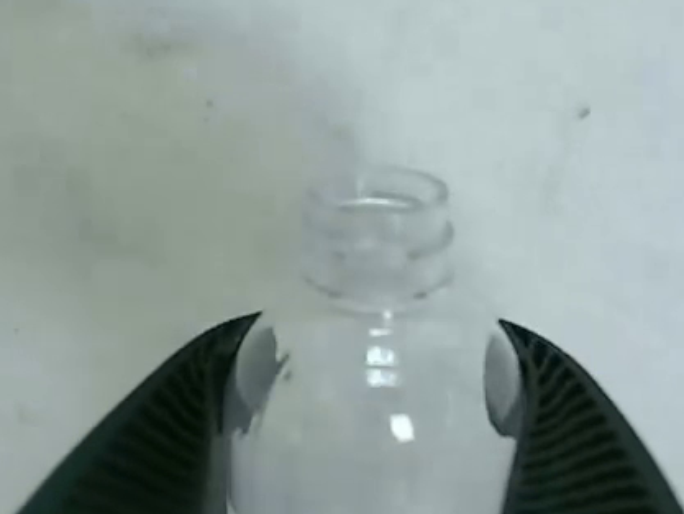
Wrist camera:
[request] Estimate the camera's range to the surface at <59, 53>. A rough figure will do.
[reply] 0.12 meters.
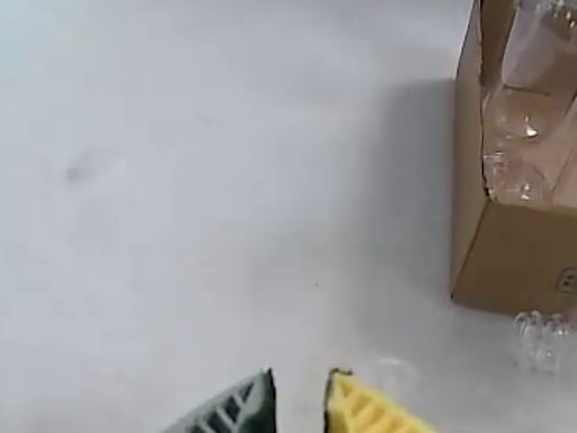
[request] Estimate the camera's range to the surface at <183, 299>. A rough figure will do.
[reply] 0.24 meters.
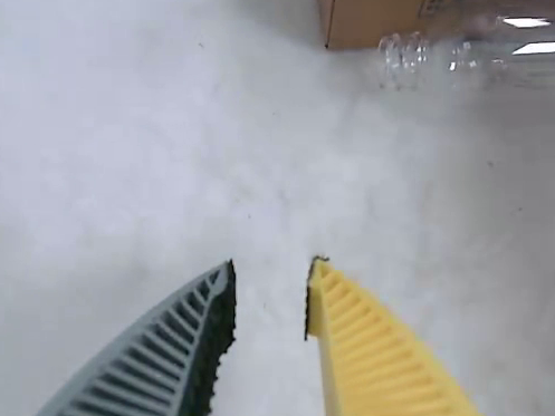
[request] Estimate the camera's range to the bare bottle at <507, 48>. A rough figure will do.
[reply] 0.21 meters.
